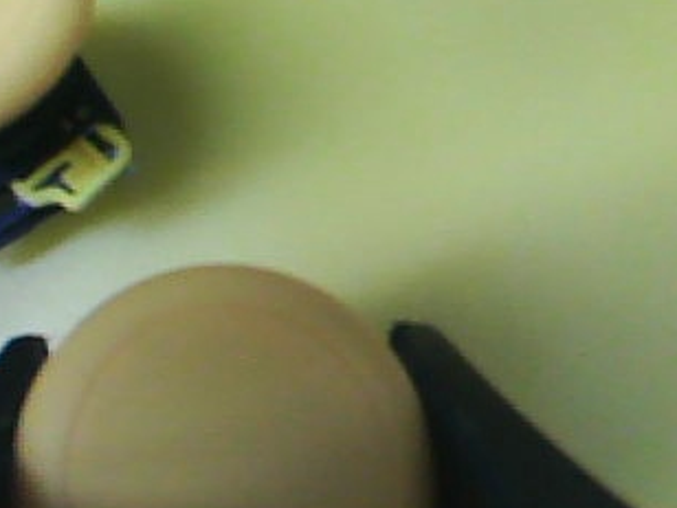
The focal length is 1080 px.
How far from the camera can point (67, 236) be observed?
17.9 centimetres

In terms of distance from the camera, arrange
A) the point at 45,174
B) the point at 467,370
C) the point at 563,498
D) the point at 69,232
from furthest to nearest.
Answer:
the point at 69,232 > the point at 45,174 > the point at 467,370 > the point at 563,498

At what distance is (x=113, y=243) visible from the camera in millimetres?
181

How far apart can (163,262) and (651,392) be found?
8.3cm

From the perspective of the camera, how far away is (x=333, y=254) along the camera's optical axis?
18.6 centimetres

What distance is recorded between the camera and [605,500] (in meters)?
0.086

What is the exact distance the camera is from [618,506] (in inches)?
3.36

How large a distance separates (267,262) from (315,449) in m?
0.094

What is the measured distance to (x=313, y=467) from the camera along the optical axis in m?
0.092

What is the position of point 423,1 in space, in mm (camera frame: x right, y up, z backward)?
(16, 46, -197)

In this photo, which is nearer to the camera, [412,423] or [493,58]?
[412,423]

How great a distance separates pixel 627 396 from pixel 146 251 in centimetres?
8.3

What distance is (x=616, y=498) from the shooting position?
87mm

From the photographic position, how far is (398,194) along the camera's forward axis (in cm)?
19.0

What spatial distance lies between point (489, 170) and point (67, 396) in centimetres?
11.6

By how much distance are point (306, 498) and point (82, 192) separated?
69mm

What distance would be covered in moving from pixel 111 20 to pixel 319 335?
111 mm

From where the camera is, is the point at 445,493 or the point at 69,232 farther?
the point at 69,232

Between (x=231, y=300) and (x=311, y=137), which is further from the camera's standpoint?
(x=311, y=137)

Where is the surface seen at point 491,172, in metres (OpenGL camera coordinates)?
(0.027, 0.014, -0.193)

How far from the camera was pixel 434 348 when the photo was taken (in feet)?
0.363

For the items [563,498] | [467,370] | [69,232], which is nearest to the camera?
[563,498]

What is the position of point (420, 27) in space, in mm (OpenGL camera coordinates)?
(15, 41, -196)
